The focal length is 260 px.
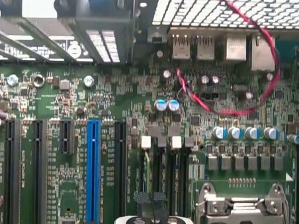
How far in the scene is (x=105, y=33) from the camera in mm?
111

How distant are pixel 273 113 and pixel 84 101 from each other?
15.0cm

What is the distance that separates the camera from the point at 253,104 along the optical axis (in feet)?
0.690

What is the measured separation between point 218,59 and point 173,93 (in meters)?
0.042

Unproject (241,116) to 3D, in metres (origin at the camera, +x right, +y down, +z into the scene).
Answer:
(0.073, 0.004, 0.210)

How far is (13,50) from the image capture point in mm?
164

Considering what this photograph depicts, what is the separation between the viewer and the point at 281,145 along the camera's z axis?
213mm

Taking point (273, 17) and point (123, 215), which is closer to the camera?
point (273, 17)

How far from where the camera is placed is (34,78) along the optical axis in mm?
196

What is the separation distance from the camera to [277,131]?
0.204 metres

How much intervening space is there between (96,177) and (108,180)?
12mm

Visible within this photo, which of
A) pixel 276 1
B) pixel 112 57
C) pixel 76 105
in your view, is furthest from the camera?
pixel 76 105

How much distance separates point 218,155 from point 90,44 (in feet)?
0.435

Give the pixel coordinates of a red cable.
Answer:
(271, 45)

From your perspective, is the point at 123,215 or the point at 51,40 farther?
the point at 123,215

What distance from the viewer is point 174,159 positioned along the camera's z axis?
20.3 cm

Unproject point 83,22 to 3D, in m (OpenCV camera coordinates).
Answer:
(-0.025, -0.034, 0.096)

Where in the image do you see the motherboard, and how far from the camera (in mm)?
[59, 98], 199 mm

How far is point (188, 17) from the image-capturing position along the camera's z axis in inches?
5.89
